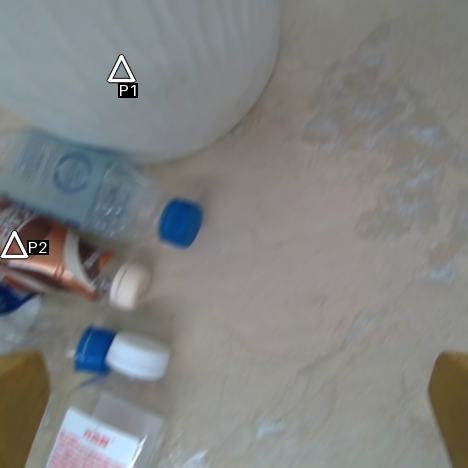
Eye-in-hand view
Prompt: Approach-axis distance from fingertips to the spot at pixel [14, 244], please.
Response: 6.2 inches

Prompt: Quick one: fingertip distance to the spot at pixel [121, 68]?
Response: 5.9 inches

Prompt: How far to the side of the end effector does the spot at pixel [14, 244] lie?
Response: Left 6.0 inches

